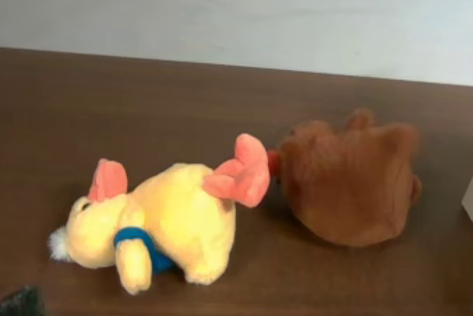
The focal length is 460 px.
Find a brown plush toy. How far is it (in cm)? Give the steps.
Position in the image: (342, 169)
Endpoints: (285, 196), (411, 166)
Size in the image = √((411 − 285)² + (196 − 166)²) = 130 px
Physical size ≈ 9.7 cm
Distance from the camera = focal length × physical size ÷ size in the image = 460 × 9.7 ÷ 130 = 34.3 cm
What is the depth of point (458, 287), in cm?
33.0
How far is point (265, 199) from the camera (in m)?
0.393
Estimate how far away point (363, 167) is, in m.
0.325
